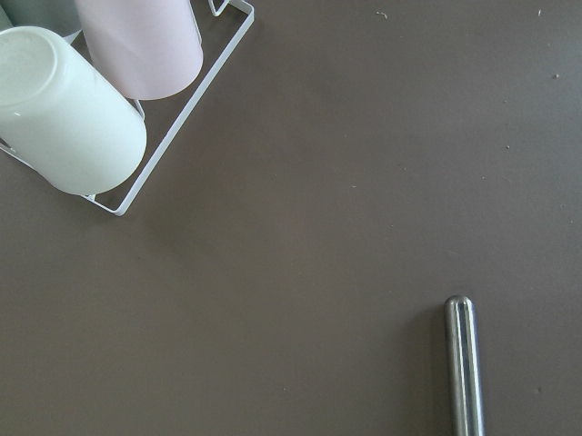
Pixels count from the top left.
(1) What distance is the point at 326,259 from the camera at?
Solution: About 37.0cm from the camera.
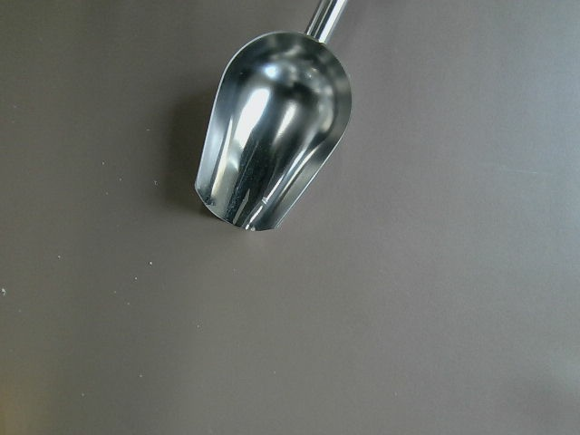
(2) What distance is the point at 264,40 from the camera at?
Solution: About 30.1cm from the camera.
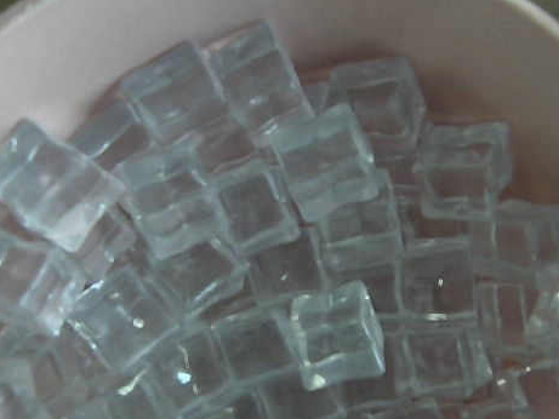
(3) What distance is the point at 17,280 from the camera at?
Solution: About 14.6cm from the camera.
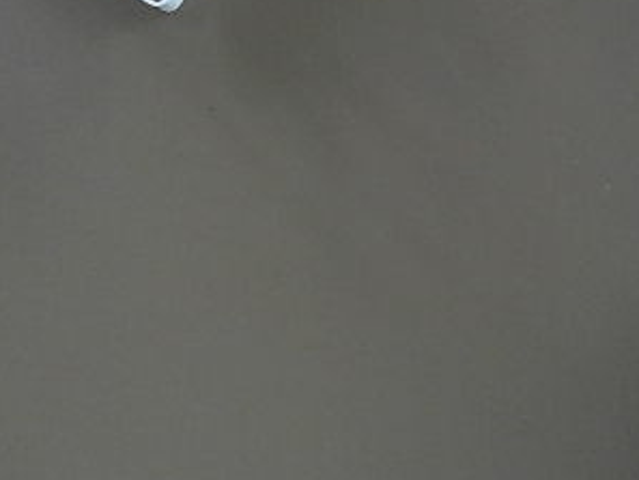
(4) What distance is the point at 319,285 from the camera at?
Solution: About 37.7cm from the camera.
